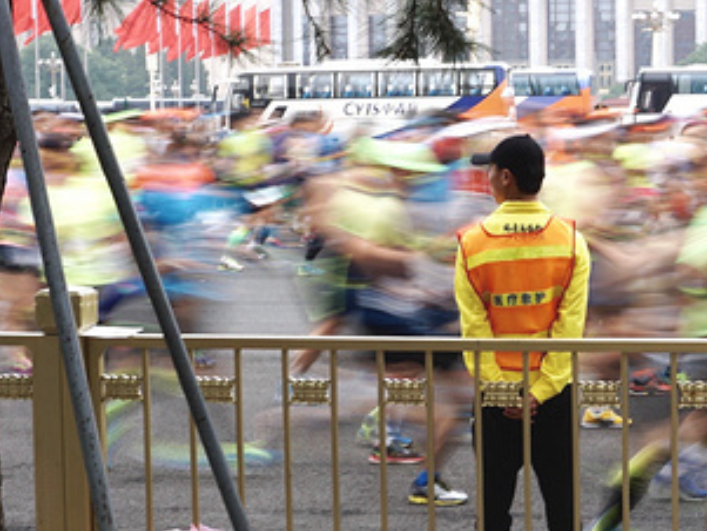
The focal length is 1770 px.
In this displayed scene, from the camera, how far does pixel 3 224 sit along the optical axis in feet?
33.5

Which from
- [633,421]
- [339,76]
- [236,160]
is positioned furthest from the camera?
[339,76]

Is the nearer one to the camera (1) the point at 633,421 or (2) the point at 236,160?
(1) the point at 633,421

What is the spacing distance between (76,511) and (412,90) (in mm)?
42739

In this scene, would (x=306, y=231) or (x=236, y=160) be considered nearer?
(x=306, y=231)

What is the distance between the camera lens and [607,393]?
5.20m

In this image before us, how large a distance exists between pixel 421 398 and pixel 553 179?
5028 millimetres

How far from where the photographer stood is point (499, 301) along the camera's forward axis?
18.0 ft

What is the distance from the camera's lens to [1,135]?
4.03 meters

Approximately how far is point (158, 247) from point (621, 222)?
2772mm

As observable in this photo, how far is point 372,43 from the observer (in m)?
5.33

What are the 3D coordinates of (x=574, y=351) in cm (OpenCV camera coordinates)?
(62, 24, 494)

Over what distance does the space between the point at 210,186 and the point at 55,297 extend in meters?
7.98

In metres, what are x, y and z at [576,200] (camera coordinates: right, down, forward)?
(1.22, -0.35, 9.66)

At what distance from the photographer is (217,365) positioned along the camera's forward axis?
36.7 feet

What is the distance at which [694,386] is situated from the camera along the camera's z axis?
5.18 meters

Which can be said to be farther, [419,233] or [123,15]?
[419,233]

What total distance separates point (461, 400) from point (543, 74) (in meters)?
49.7

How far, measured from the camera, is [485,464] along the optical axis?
17.5 feet

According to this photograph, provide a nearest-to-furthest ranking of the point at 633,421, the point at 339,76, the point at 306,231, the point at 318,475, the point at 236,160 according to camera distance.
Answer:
the point at 633,421 < the point at 318,475 < the point at 306,231 < the point at 236,160 < the point at 339,76

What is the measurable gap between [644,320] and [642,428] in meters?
1.19

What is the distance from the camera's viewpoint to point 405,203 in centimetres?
946

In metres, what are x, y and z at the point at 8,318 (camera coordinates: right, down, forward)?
(-1.80, 0.28, 9.35)
